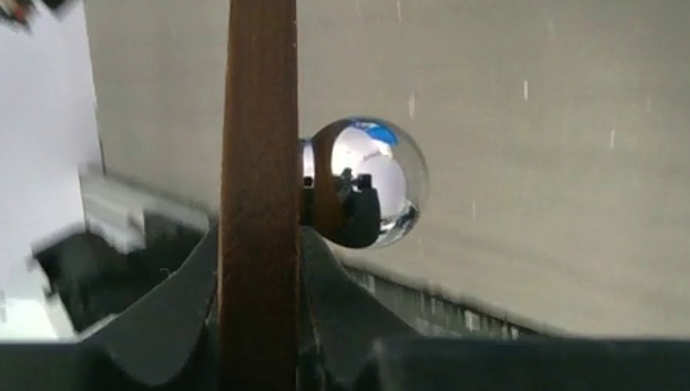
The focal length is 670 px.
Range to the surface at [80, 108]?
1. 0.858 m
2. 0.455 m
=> 1
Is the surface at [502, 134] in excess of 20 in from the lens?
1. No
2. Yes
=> 1
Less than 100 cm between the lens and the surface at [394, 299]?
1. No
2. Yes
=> 2
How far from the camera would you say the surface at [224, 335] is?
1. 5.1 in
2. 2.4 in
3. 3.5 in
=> 3
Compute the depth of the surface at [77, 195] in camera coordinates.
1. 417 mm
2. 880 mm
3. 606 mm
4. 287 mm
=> 2
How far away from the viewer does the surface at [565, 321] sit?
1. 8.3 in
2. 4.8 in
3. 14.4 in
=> 3
